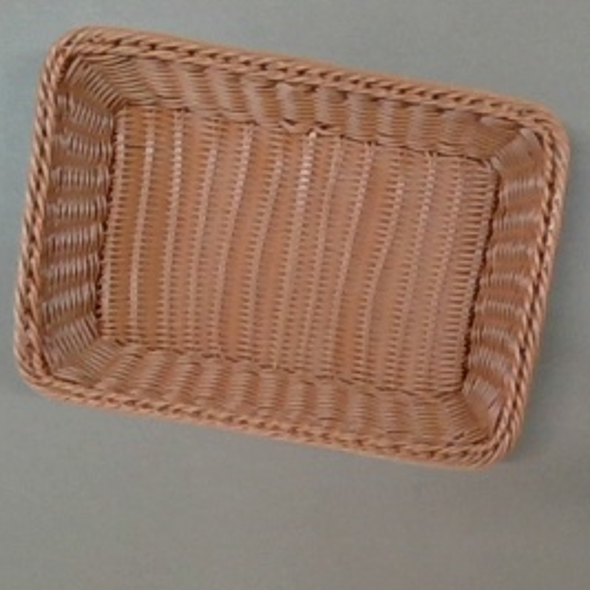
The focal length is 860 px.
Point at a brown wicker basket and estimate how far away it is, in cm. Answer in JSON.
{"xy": [286, 248], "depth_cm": 61.5}
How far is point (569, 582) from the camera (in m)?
0.651
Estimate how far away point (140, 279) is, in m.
0.619
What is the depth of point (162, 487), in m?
0.641
